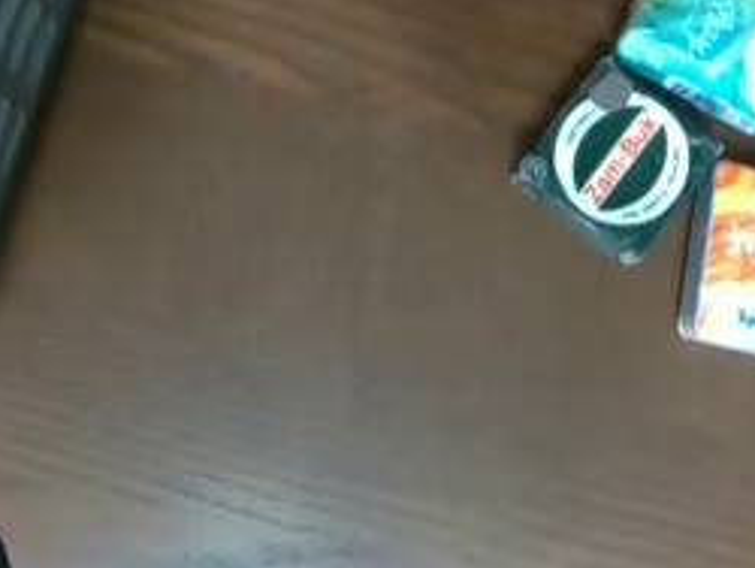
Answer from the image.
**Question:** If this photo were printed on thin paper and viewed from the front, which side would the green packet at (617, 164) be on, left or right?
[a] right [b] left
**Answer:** a

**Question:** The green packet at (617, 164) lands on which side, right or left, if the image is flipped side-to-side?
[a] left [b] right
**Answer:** a

